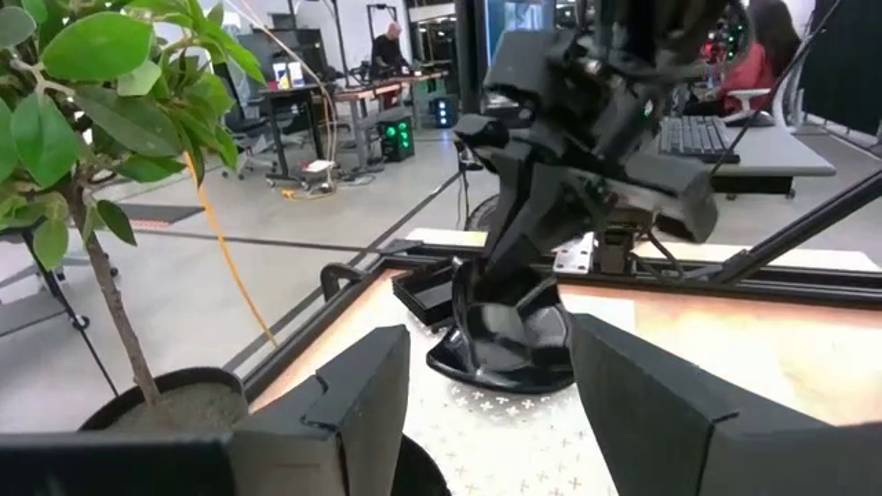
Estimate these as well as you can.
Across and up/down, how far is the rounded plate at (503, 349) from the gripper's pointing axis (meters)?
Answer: You'd move 0.025 meters right and 0.092 meters down.
